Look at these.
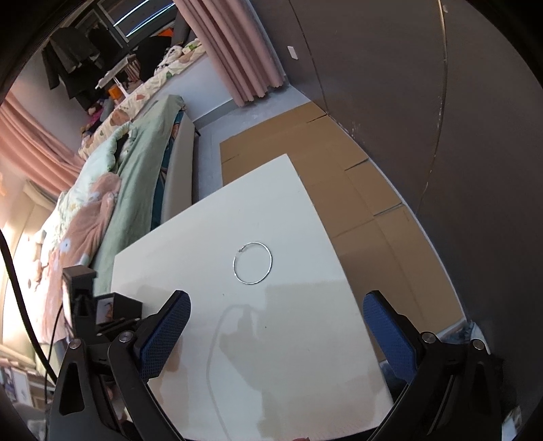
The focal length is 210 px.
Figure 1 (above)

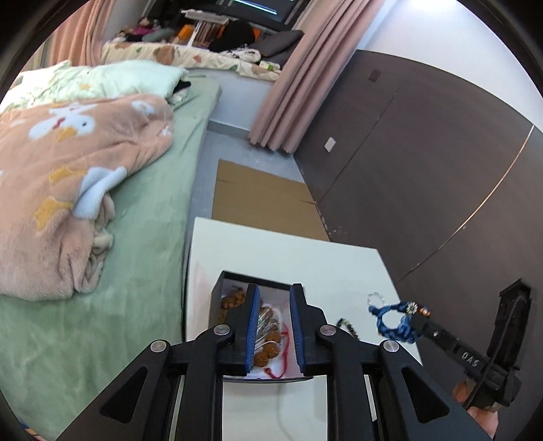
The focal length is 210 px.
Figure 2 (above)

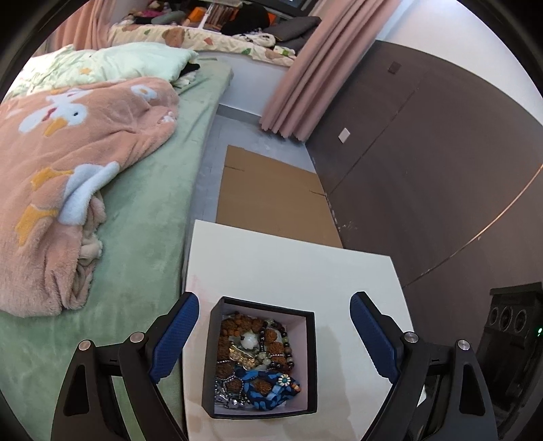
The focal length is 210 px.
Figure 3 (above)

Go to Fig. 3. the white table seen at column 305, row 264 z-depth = 33cm
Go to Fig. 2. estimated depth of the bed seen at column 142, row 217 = 28cm
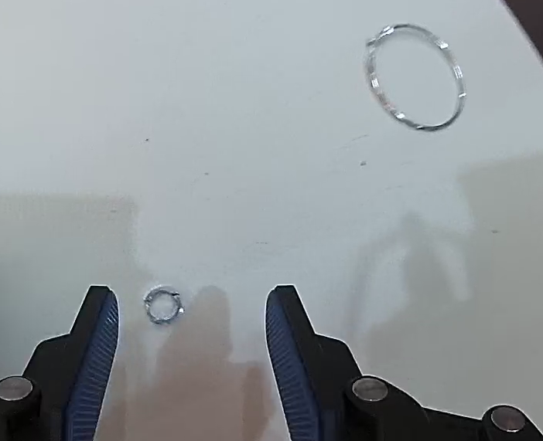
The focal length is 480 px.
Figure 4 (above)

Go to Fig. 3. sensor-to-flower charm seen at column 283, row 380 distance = 17cm
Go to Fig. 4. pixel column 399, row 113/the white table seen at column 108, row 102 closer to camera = the white table seen at column 108, row 102
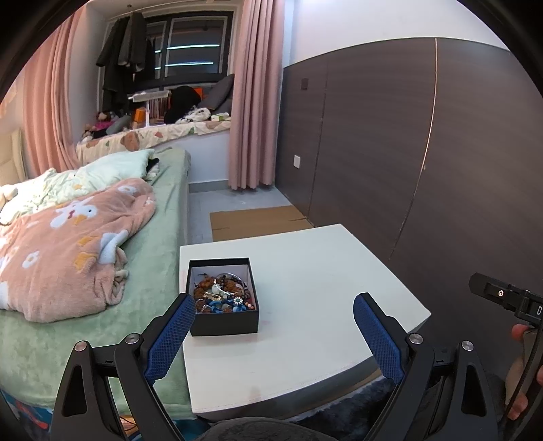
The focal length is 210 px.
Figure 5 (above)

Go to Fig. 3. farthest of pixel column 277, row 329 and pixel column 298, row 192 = pixel column 298, row 192
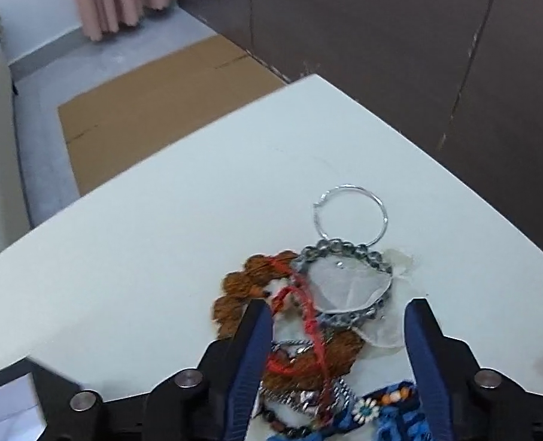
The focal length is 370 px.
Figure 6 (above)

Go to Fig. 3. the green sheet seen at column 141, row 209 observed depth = 26cm
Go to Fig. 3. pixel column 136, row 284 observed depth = 20cm
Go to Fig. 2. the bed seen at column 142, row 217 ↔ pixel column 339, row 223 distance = 105cm
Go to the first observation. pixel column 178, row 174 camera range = 89cm
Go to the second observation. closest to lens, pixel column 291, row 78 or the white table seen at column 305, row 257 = the white table seen at column 305, row 257
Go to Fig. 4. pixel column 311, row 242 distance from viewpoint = 17cm
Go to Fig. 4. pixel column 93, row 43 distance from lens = 17cm
